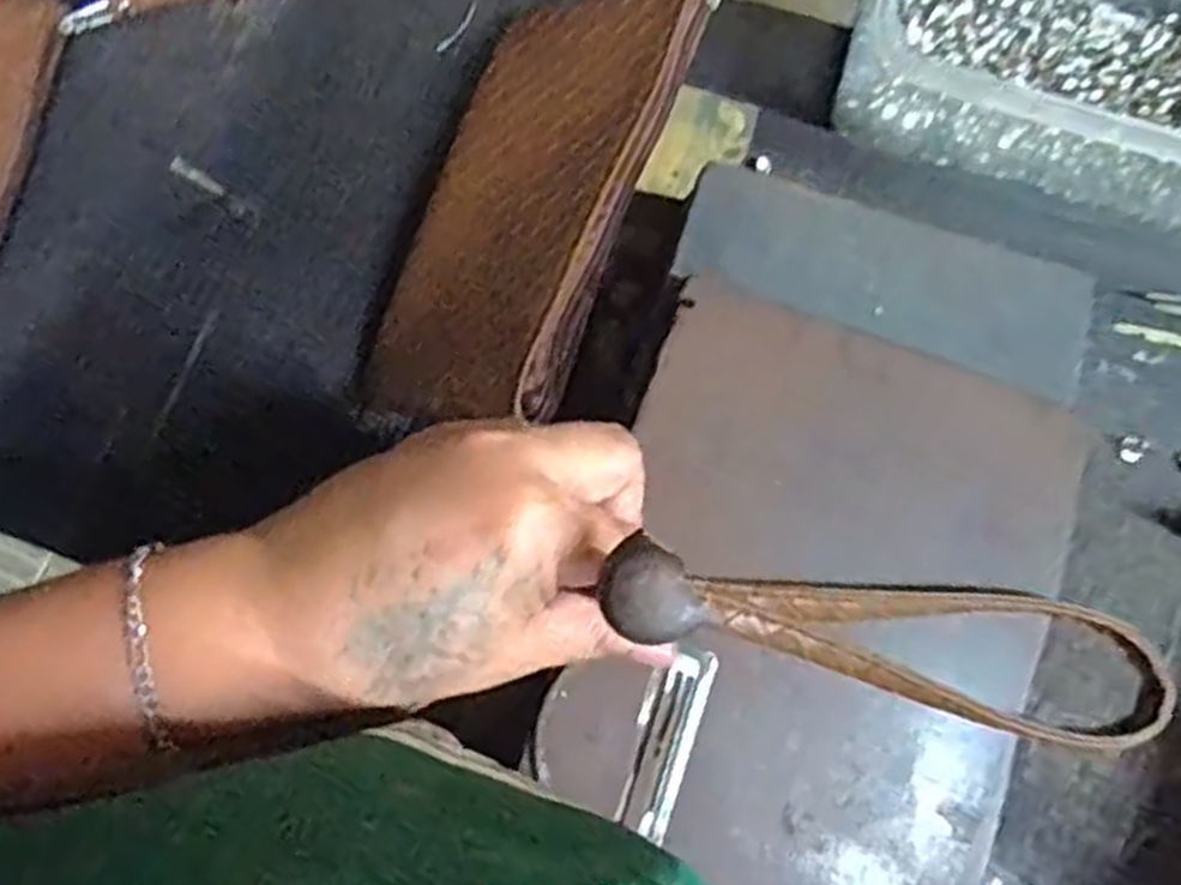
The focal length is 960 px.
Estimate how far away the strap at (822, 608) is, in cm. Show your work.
Edges: (690, 583), (1176, 705)
True size ≈ 14.5 cm
Size in pixels = √((1176 − 690)² + (705 − 583)²) = 501 px
Depth = focal length × true size / size in pixels = 960 × 14.5 / 501 = 27.8 cm
